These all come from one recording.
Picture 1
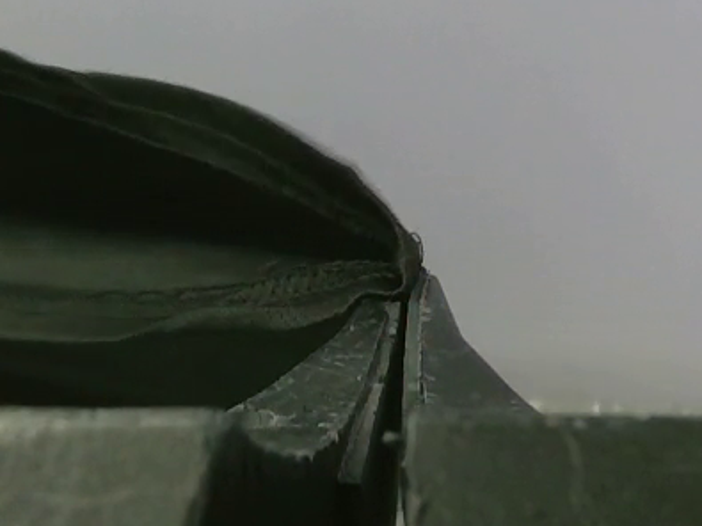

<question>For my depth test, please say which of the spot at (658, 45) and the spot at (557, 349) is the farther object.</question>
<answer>the spot at (557, 349)</answer>
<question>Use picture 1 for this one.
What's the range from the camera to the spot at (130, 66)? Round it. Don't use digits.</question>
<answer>sixty centimetres</answer>
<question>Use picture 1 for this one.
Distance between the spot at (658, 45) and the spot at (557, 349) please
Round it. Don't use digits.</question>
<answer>thirty-six centimetres</answer>
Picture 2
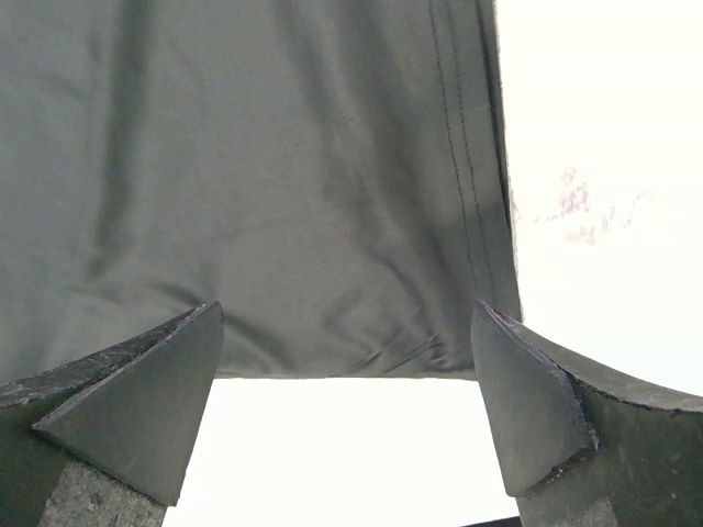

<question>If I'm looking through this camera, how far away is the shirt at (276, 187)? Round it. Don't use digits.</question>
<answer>twenty-three centimetres</answer>
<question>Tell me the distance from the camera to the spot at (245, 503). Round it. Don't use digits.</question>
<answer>twenty-nine centimetres</answer>
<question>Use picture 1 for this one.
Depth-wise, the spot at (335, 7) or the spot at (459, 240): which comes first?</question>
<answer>the spot at (335, 7)</answer>
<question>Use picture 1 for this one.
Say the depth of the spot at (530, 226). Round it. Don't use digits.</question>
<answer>sixty-three centimetres</answer>
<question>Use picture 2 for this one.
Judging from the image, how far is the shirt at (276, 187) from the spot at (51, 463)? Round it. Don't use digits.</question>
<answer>seventeen centimetres</answer>
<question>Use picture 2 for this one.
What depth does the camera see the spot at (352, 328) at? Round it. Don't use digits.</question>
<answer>twenty-three centimetres</answer>
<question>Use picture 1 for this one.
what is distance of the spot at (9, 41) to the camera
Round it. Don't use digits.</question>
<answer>sixty-one centimetres</answer>
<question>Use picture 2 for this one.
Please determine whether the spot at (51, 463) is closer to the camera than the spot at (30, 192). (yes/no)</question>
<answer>yes</answer>
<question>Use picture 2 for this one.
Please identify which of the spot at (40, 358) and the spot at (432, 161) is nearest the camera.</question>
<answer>the spot at (432, 161)</answer>
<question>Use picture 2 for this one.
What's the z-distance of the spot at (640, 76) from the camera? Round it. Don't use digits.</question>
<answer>sixteen centimetres</answer>
